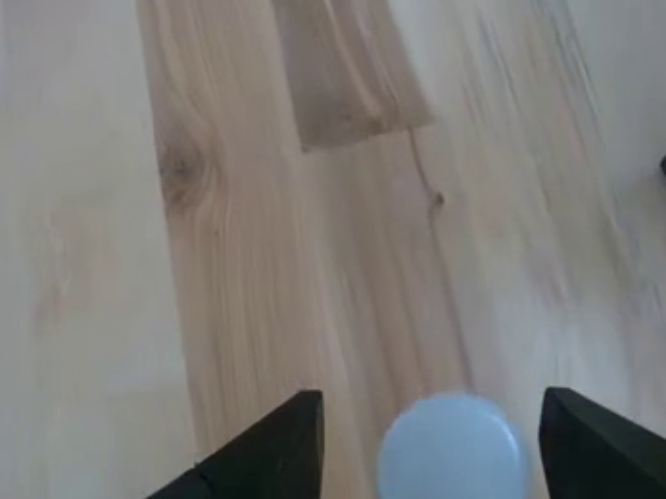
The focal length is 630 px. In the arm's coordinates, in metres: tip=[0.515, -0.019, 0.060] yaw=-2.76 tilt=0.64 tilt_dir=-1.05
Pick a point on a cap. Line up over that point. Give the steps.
Cap: pixel (455, 475)
Going straight down, the gripper lands at: (434, 416)
Error right in the image ≈ 0.004 m
Error up in the image ≈ -0.010 m
Image right, in the arm's axes = (cos(yaw), sin(yaw)) = (cos(-2.76), sin(-2.76)) = (-0.928, -0.372)
Image up, in the arm's axes = (-sin(yaw), cos(yaw)) = (0.372, -0.928)
Move = error right × image right + error up × image up = 0.004 × (-0.928, -0.372) + (-0.010) × (0.372, -0.928) = (-0.007, 0.008) m
Goal = tip + move = (0.515, -0.019) + (-0.007, 0.008) = (0.508, -0.011) m
Distance to move = √((-0.007)² + 0.008²) = 0.011 m
Lined up to begin with (within 0.02 m)? 0.011 < 0.02, so yes
